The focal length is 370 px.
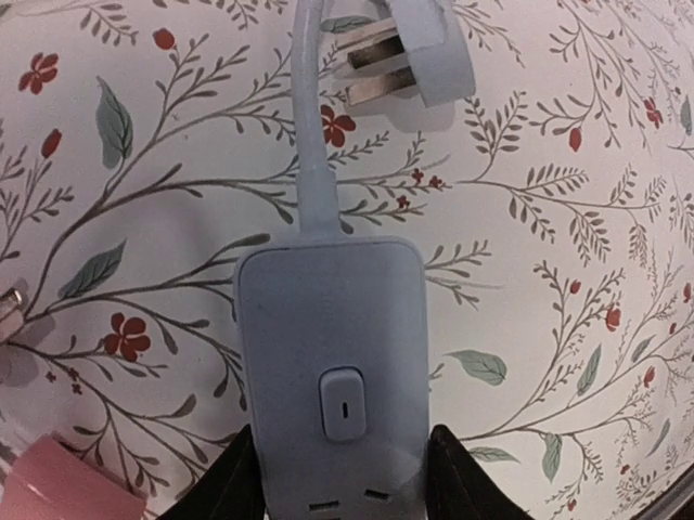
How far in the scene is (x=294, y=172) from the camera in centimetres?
10.5

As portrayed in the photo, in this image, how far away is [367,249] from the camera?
7.8 centimetres

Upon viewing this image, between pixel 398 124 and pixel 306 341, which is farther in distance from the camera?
pixel 398 124

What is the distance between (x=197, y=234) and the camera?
9.9cm

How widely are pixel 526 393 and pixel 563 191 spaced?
0.261 ft

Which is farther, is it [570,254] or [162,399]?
[570,254]

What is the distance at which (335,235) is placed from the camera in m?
0.099

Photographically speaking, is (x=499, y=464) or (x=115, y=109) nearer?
(x=115, y=109)

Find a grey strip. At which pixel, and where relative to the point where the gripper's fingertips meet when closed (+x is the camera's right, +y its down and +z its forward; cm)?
(331, 359), offset (-0.3, -3.0, -1.6)

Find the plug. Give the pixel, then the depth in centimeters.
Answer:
(418, 49), 8.6 centimeters

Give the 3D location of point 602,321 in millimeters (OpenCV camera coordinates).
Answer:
(112, 29, 131)

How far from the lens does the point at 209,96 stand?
0.099 m

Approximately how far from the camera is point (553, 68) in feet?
0.410

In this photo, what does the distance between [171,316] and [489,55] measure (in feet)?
0.464

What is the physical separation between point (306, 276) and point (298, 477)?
4.8 centimetres

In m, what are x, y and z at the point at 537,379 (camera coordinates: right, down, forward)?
(0.075, 0.049, 0.124)

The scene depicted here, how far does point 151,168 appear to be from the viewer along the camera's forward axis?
0.096 m

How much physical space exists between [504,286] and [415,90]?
0.073 m

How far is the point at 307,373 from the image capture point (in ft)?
0.247
